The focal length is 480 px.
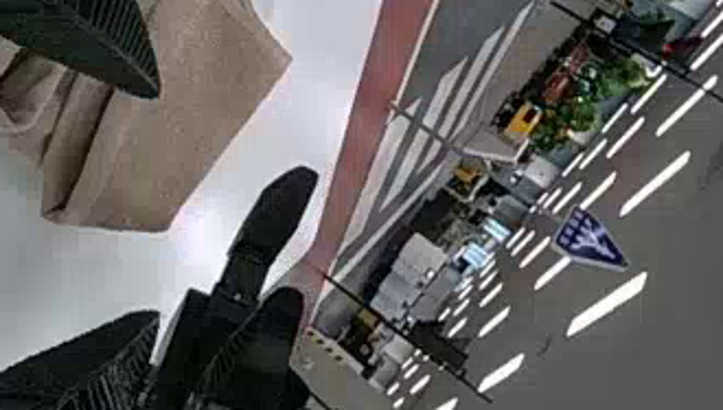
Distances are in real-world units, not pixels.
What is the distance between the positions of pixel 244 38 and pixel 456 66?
4669 millimetres

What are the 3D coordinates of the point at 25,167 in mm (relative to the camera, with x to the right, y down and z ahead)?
(-218, -24, 296)

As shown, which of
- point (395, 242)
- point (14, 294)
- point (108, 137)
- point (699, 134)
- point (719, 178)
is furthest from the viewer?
point (395, 242)

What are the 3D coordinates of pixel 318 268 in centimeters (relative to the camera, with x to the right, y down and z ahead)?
(-48.4, 70.9, 529.4)

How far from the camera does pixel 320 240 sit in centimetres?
461.6

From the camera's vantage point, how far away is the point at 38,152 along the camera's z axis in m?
0.286

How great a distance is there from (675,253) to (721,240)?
0.598 metres

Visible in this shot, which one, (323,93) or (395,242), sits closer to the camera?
(323,93)

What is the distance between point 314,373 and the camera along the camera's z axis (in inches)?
250.52

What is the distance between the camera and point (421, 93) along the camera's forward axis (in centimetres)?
426.3

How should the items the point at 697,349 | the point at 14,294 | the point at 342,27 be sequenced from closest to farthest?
the point at 14,294, the point at 342,27, the point at 697,349

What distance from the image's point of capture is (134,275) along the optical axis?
1.598ft

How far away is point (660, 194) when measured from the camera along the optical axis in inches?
232.91

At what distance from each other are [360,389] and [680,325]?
3985mm

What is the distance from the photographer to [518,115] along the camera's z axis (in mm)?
8669

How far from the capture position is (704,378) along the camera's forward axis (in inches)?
122.83

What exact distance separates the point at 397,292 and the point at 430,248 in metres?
1.171

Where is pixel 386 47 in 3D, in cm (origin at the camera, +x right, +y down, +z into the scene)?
(15.1, -97.1, 292.3)

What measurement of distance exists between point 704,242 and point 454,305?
6811 millimetres

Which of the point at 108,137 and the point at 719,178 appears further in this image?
the point at 719,178

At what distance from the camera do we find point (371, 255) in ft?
25.306

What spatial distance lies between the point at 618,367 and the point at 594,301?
1434mm

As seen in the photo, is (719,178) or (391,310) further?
(391,310)
